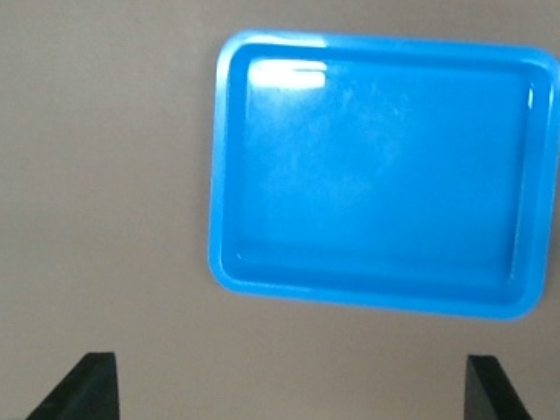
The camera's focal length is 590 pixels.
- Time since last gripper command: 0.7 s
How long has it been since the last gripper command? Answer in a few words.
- 0.7 s
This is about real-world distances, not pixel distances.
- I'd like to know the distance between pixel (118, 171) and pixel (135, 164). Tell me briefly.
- approx 2.1 cm
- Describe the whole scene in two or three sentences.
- A shiny blue rectangular tray with rounded corners lies empty on a plain greyish-brown surface. Light reflects off its upper left part. Two dark gripper fingers poke in from the bottom edge of the photo.
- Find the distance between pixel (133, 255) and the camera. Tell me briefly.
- Looks like 65.8 cm.
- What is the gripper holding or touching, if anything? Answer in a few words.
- Nothing that can be seen.
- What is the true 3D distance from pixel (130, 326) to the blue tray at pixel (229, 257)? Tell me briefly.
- Looks like 14.5 cm.
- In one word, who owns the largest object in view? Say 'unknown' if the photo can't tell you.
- Unknown
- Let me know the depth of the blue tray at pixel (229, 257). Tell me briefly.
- It's about 62.4 cm away.
